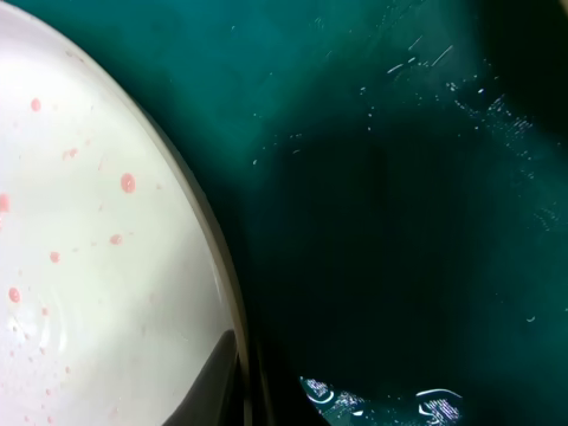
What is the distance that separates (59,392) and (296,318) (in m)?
0.086

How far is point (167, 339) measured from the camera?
103mm

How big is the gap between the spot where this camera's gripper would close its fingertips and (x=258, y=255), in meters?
0.024

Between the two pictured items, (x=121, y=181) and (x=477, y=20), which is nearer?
(x=477, y=20)

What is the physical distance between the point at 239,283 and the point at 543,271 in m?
0.066

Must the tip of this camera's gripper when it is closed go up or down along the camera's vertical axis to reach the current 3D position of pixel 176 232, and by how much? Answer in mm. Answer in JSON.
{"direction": "up", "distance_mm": 29}

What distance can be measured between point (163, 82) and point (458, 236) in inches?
3.11

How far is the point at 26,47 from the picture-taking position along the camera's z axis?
0.099 meters

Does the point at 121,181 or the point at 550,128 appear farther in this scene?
the point at 121,181

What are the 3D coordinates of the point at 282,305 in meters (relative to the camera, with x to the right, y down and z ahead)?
(-0.001, 0.023, 0.097)

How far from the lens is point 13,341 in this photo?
4.75 inches

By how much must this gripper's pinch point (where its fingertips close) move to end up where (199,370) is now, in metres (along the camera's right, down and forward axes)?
(-0.013, 0.008, 0.008)

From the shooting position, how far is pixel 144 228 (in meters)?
0.099

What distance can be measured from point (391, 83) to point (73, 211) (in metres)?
0.090

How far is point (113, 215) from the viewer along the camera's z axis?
10.2cm

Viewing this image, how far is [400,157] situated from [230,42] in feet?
0.158

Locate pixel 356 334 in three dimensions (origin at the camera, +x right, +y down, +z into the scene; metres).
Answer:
(0.017, 0.029, 0.094)

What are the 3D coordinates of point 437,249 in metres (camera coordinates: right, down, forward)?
(0.033, 0.008, 0.087)

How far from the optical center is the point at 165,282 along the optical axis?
0.100m

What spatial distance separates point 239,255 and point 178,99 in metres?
0.043

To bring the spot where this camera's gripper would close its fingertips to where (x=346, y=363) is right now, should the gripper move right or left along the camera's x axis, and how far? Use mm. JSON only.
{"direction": "right", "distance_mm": 25}

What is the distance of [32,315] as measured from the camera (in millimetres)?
116

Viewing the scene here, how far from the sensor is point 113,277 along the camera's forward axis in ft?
0.344

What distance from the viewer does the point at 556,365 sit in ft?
0.278
